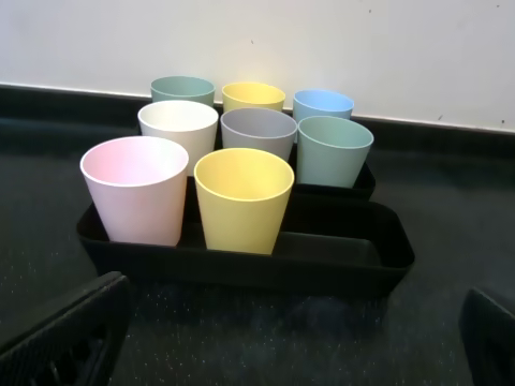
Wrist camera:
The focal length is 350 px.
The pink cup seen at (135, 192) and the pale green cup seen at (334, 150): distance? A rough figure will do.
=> 17 centimetres.
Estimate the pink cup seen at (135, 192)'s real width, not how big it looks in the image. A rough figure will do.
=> 7 centimetres.
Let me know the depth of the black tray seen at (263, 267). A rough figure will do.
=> 26 centimetres.
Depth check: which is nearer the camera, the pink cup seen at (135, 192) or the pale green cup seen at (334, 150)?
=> The pink cup.
